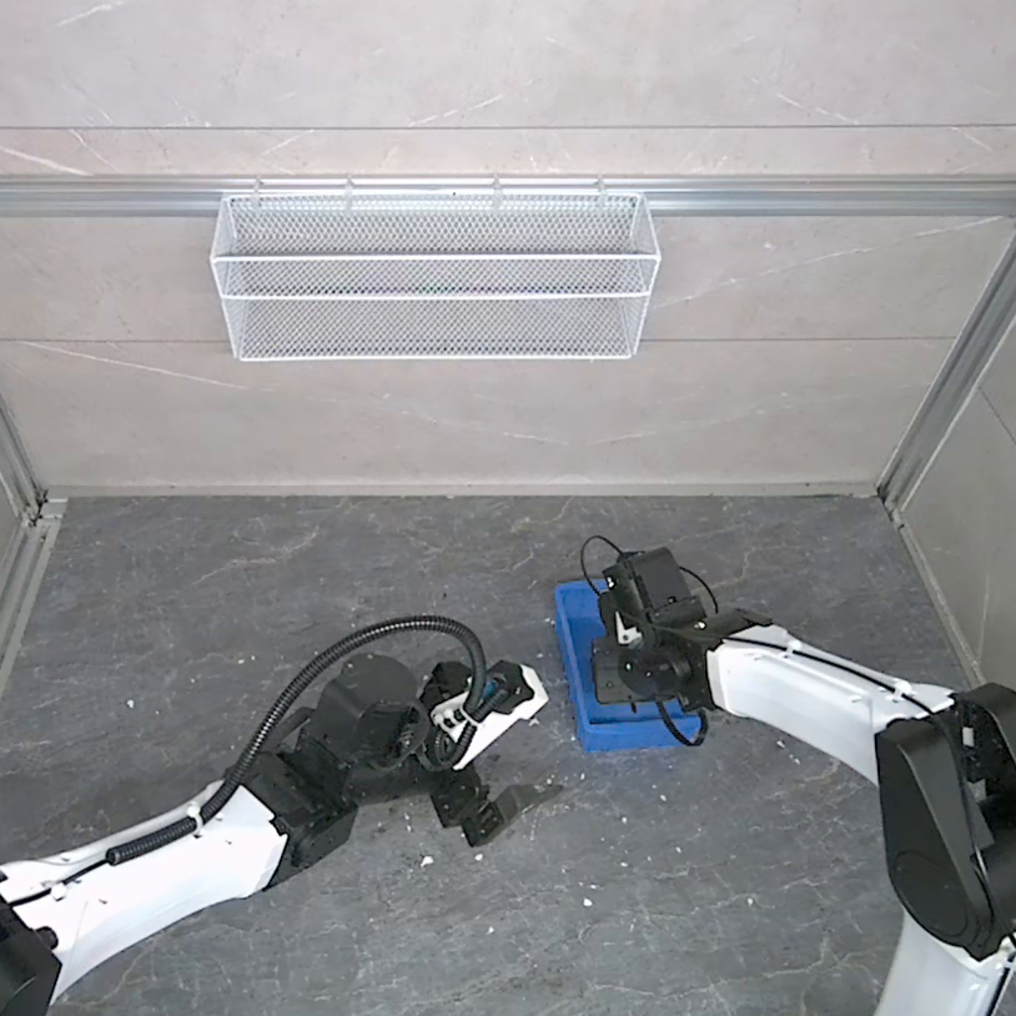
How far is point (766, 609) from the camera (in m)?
1.117
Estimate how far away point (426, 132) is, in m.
0.897
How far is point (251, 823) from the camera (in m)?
0.583
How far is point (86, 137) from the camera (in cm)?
90.8
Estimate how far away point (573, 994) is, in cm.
83.0
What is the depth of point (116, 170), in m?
0.928
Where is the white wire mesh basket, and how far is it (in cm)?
(496, 288), 90.1 cm
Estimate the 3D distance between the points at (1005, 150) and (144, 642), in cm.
107.0
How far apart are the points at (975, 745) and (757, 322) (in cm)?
65.6
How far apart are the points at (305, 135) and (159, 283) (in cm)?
24.6
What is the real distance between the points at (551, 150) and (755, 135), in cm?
20.3
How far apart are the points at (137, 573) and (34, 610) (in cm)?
13.0
